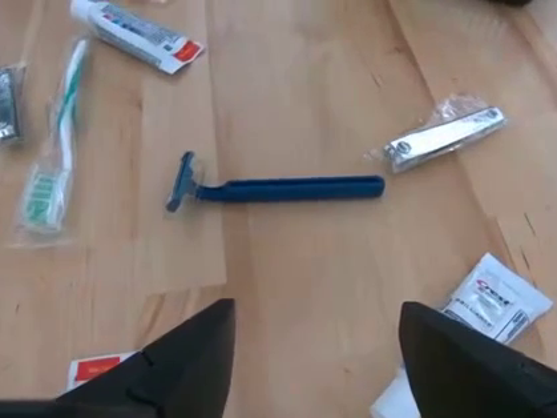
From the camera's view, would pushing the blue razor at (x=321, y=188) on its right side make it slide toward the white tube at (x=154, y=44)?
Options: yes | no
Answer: yes
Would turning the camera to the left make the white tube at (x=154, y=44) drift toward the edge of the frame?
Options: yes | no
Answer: no
